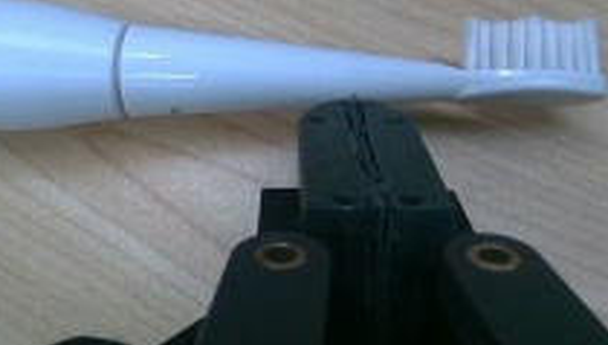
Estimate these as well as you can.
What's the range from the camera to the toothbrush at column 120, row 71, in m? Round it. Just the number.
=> 0.10
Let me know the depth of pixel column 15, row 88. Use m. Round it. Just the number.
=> 0.10
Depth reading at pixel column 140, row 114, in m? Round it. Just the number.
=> 0.11
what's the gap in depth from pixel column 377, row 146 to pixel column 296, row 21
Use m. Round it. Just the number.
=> 0.04
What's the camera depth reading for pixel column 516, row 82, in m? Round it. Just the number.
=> 0.11
